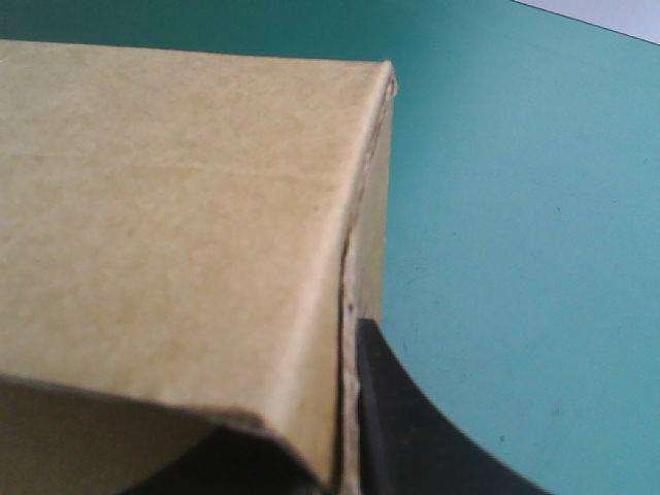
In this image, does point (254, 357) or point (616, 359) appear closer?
point (254, 357)

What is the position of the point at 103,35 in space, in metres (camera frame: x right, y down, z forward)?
(-0.218, -0.183, 0.499)

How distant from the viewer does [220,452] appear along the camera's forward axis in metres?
0.07

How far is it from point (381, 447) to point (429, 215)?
32.2cm

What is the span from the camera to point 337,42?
0.49 meters

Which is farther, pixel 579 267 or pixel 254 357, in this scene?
pixel 579 267

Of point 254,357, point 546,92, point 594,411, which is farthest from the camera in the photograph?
point 546,92

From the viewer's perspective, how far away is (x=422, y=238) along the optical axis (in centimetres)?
37.2

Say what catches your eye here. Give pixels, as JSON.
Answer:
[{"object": "board", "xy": [175, 217]}]

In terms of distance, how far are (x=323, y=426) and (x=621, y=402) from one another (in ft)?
1.00

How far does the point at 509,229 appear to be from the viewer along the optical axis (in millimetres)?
376

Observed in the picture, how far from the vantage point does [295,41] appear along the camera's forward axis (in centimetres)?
49.0

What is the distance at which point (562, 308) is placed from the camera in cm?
34.4

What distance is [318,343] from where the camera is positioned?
0.259 feet

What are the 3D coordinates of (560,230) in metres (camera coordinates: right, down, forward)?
(0.169, 0.005, 0.375)

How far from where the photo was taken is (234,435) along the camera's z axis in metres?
0.07

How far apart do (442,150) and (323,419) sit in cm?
35.9

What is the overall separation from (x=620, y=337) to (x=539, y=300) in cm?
5.3
